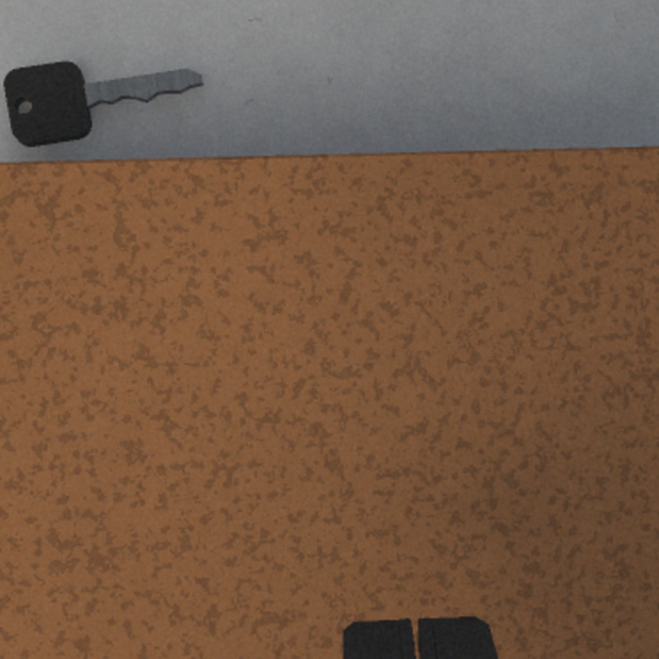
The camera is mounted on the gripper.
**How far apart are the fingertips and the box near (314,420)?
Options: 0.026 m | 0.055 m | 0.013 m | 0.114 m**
0.055 m

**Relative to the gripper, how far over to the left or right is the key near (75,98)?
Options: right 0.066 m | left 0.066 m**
left 0.066 m

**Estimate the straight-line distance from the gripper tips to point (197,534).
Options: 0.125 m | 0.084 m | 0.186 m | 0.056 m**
0.056 m

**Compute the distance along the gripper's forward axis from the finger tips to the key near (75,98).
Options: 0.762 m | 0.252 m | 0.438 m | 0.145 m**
0.145 m

